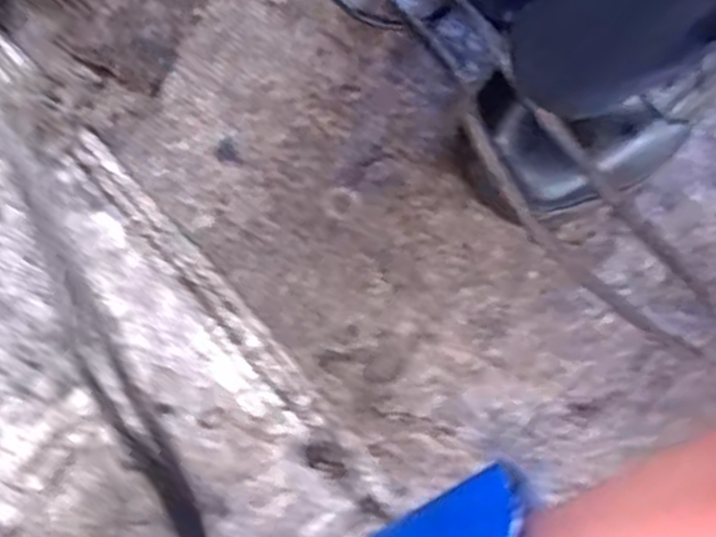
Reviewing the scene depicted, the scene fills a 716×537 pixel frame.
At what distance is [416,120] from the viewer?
552 millimetres

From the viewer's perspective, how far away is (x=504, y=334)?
0.533m

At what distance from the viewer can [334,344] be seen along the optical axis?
0.527m

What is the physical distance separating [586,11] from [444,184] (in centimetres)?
16.9

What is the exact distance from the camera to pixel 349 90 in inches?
21.65

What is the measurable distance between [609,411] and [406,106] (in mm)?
225

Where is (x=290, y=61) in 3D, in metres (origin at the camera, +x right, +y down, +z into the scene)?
(-0.045, -0.134, 0.548)

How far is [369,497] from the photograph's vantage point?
49.8 centimetres

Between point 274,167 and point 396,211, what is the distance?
0.268 feet

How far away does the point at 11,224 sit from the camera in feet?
1.685

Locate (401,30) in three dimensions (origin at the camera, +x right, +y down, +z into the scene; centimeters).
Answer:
(2.6, -15.6, 55.8)

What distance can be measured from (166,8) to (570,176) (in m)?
0.274

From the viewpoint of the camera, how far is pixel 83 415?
0.499 m

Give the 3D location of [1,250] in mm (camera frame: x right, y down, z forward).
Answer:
(-222, -12, 510)

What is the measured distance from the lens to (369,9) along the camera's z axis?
559 mm

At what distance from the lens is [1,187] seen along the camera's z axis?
51.5 centimetres

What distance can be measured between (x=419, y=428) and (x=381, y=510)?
0.177 ft

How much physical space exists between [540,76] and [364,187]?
0.165 m
